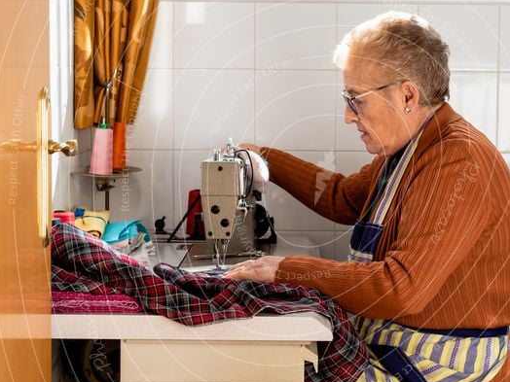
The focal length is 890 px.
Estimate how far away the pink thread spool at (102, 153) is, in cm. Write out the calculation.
Edges: (101, 124), (101, 175)
Actual size ≈ 13.1 cm
Apparent size = 175 - 124 = 51 px
Distance = focal length * actual size / apparent size = 890 * 13.1 / 51 = 228.6 cm
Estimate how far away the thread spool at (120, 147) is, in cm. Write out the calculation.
Edges: (119, 122), (119, 171)
Actual size ≈ 12.9 cm
Apparent size = 171 - 122 = 49 px
Distance = focal length * actual size / apparent size = 890 * 12.9 / 49 = 234.3 cm
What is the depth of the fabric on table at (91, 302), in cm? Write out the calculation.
Edges: (51, 306), (142, 308)
Actual size ≈ 15.2 cm
Apparent size = sqrt((142 - 51)^2 + (308 - 306)^2) = 91 px
Distance = focal length * actual size / apparent size = 890 * 15.2 / 91 = 148.7 cm
